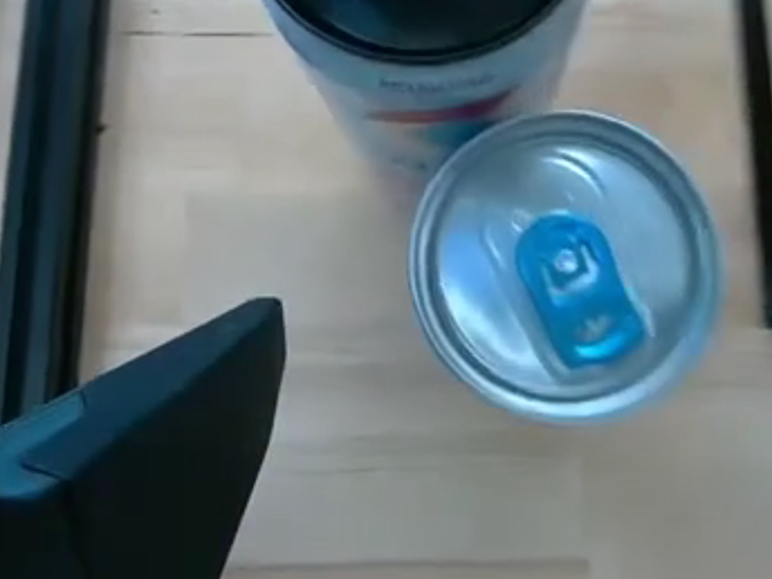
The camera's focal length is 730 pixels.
How far is the can near [564, 261] from where the fingertips are? [inches] Tell me briefly. Looks like 0.6 inches.
